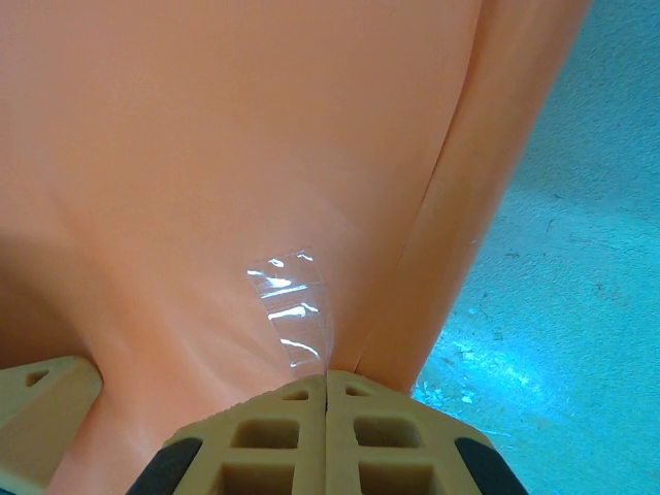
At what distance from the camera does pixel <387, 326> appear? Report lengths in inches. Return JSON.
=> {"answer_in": 3.7}
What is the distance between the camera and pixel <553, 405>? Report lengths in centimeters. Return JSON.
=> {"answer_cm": 14.4}
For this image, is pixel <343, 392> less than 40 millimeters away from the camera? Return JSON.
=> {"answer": false}
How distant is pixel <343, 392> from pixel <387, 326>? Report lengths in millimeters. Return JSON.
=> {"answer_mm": 20}
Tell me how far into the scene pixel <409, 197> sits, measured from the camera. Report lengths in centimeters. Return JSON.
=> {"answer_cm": 9.4}
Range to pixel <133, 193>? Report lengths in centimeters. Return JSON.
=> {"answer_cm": 11.0}
